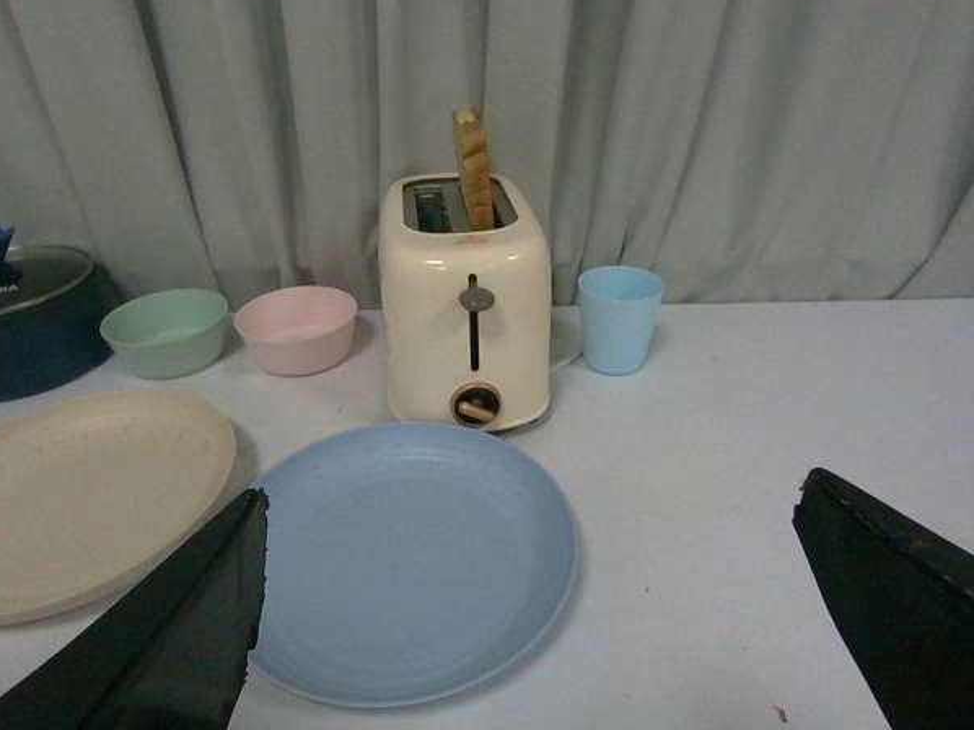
jaw alignment to the blue plate at (406,559):
left 3.9 centimeters, down 25.7 centimeters
the blue plate at (406,559) range from camera:
41.7 centimeters
